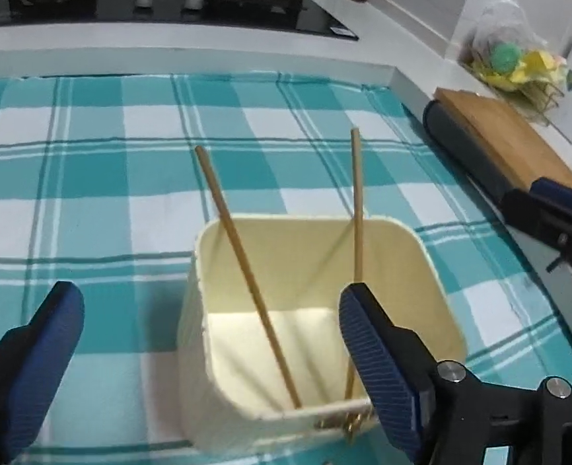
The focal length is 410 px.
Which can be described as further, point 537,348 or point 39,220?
point 537,348

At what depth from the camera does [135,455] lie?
24.3 cm

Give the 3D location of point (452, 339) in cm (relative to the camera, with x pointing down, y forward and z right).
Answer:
(7.0, 24.4, 10.9)

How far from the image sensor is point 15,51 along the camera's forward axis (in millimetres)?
433

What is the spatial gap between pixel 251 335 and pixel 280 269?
71 millimetres

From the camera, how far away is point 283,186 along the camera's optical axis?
0.469 metres

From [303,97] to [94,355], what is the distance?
494mm

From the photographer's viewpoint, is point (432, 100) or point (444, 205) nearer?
point (444, 205)

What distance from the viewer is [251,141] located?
51.2 centimetres

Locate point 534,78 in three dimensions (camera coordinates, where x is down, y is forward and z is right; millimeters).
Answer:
(-292, 696, 536)

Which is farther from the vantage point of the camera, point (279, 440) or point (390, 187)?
point (390, 187)

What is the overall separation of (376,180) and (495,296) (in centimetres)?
21.8

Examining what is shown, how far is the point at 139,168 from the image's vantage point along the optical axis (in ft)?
1.388

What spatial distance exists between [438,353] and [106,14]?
25.90 inches

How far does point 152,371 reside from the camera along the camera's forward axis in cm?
28.9

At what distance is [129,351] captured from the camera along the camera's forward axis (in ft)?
0.963

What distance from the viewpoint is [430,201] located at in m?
0.534

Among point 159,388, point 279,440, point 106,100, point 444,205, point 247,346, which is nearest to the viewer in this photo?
point 279,440

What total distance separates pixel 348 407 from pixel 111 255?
0.828ft

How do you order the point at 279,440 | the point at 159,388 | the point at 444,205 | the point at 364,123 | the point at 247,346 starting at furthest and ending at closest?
the point at 364,123 → the point at 444,205 → the point at 247,346 → the point at 159,388 → the point at 279,440

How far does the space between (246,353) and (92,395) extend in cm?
12.6

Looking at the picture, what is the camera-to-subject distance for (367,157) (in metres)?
0.561

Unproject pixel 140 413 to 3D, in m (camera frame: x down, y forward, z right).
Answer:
(0.136, 0.265, -0.100)
